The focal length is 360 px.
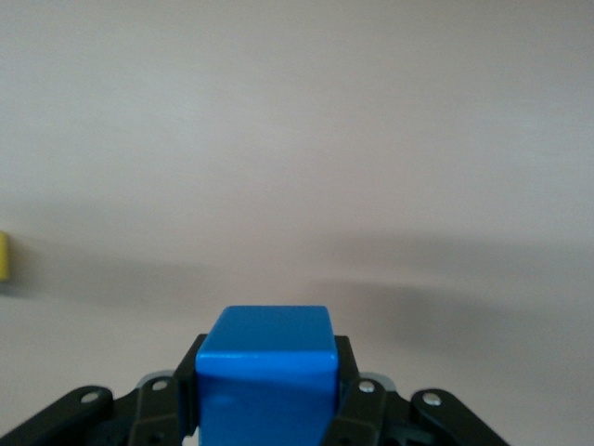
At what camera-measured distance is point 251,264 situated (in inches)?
13.70

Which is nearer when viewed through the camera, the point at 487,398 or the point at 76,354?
the point at 487,398

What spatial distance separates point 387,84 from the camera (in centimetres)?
31.4

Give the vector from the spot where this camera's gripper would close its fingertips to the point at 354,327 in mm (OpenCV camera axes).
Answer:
(64, 40, 184)

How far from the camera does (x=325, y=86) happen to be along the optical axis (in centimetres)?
31.9

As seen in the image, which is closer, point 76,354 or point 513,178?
point 513,178

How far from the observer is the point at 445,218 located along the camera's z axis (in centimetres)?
32.7

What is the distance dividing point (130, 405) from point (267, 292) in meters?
0.240

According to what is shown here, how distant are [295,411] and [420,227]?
24.2 centimetres

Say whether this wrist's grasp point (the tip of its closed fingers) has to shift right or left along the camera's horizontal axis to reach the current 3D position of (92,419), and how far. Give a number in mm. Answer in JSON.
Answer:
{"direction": "left", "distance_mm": 48}

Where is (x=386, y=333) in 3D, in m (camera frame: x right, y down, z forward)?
(0.084, 0.105, 0.346)

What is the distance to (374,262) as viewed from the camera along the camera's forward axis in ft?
1.108

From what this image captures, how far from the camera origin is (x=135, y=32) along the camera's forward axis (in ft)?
1.069

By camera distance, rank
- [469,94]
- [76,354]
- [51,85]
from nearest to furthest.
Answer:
[469,94], [51,85], [76,354]

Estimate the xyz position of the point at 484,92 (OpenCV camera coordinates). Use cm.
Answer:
(16.1, -11.4, 30.9)

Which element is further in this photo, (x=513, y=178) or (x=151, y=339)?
(x=151, y=339)

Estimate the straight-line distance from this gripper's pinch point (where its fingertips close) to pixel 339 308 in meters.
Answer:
0.191

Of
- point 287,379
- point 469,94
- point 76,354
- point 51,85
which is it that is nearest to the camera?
point 287,379

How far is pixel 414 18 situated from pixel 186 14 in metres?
0.201

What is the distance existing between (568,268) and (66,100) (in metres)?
0.494

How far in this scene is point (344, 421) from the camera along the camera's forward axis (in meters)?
0.093

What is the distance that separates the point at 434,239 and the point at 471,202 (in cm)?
4.6

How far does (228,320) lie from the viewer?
0.506 feet

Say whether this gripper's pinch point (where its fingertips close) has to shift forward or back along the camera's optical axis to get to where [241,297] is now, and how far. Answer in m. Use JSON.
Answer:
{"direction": "forward", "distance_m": 0.190}

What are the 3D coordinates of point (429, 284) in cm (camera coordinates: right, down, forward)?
(12.2, 5.7, 33.6)

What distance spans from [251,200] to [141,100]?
13.8 cm

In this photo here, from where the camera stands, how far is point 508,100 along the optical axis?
0.308 meters
